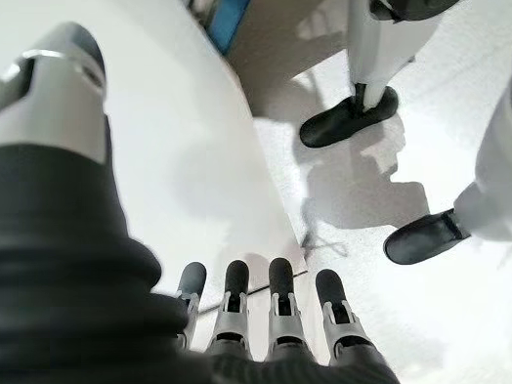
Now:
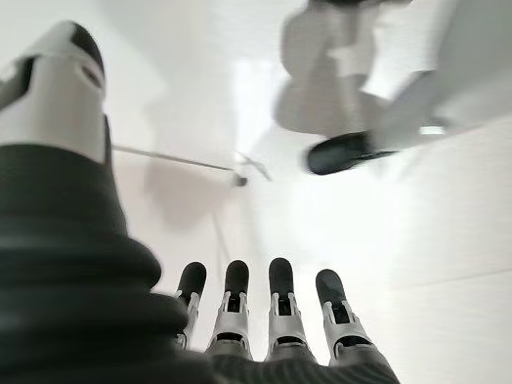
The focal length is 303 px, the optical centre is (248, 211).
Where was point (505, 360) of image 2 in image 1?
out of view
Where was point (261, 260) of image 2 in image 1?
hidden
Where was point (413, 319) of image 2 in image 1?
out of view
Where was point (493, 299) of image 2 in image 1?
out of view
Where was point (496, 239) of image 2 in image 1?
out of view
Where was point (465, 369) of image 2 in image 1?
out of view
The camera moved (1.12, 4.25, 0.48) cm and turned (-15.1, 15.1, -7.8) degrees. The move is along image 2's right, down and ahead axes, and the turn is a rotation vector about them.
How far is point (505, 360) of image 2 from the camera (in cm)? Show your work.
Same point in image 1: out of view, so can't triangulate
Depth by eye ~ 57.2 cm
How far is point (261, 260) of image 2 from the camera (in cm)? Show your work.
Same point in image 1: hidden, so can't triangulate
Depth by eye ~ 59.4 cm
